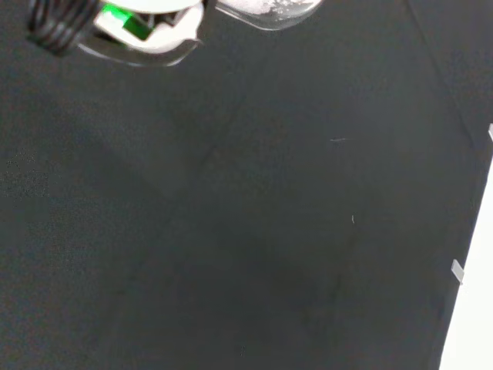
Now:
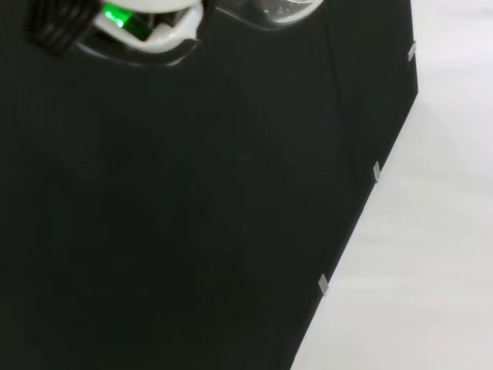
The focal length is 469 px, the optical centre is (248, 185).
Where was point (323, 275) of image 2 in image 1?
[455, 261]
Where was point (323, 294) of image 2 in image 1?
[460, 283]
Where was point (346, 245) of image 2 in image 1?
[475, 223]
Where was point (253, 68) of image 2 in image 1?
[325, 46]
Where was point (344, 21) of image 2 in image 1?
out of view
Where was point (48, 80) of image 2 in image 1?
[114, 99]
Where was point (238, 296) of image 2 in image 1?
[360, 296]
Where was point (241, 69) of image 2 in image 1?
[312, 50]
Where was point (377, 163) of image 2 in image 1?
[492, 125]
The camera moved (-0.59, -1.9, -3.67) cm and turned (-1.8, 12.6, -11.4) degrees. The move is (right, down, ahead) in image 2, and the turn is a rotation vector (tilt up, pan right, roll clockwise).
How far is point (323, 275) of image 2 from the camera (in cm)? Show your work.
Same point in image 1: (455, 261)
Lens distortion: small
Corrected for the turn = (455, 261) rotated by (1.8, -12.6, 11.4) degrees = (325, 268)
Parallax in y = 268 - 275 = -7 px, too small to triangulate
Estimated depth ≈ 80.1 cm
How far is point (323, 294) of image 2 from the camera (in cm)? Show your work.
Same point in image 1: (460, 283)
Lens distortion: small
Corrected for the turn = (460, 283) rotated by (1.8, -12.6, 11.4) degrees = (325, 289)
Parallax in y = 289 - 294 = -5 px, too small to triangulate
Estimated depth ≈ 81.3 cm
